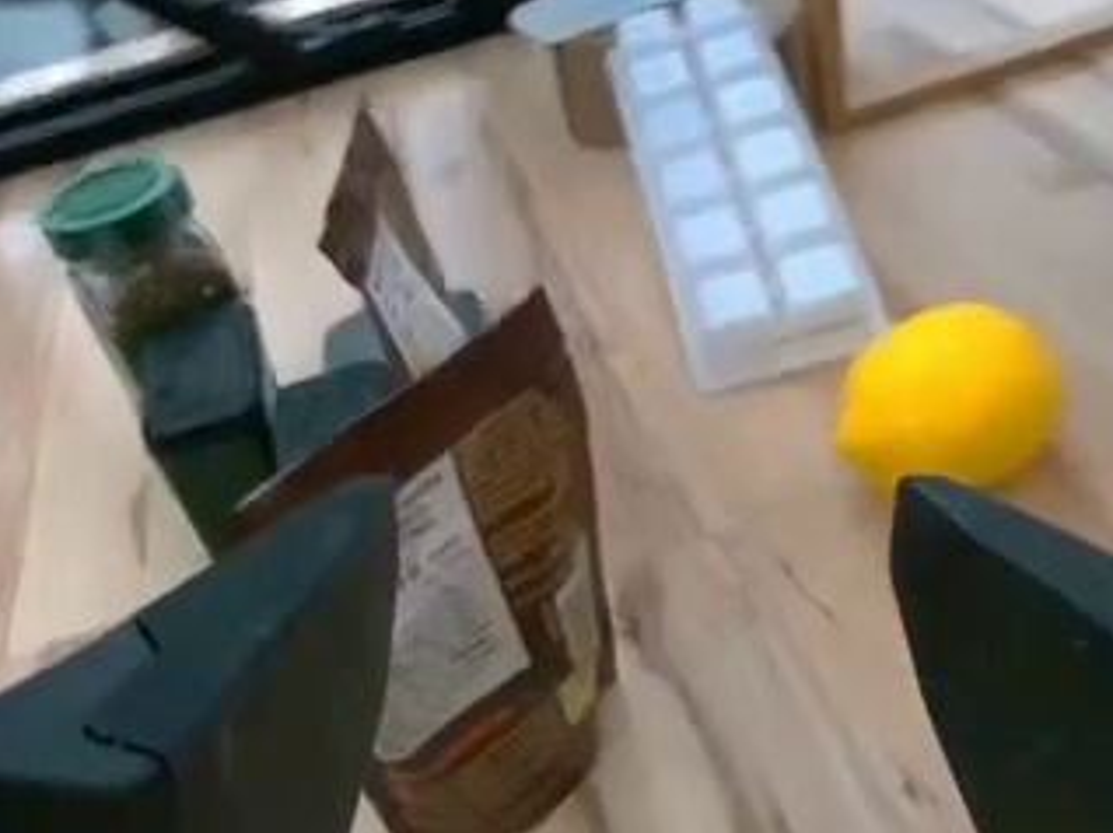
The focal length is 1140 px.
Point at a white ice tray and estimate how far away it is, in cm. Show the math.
Pixel: (778, 306)
Edges: (647, 216), (820, 159)
Apparent size = sqrt((820 - 647)**2 + (216 - 159)**2) = 182 px
Actual size ~ 6.5 cm
Depth = focal length * actual size / apparent size = 1140 * 6.5 / 182 = 40.7 cm
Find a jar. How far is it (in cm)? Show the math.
Pixel: (131, 243)
Edges: (79, 293), (203, 227)
Apparent size = sqrt((203 - 79)**2 + (293 - 227)**2) = 140 px
Actual size ~ 4.2 cm
Depth = focal length * actual size / apparent size = 1140 * 4.2 / 140 = 34.2 cm
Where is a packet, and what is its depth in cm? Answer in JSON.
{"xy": [505, 666], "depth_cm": 24.5}
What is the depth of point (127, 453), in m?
0.418
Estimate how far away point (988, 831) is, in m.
0.090
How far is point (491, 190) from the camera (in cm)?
52.4
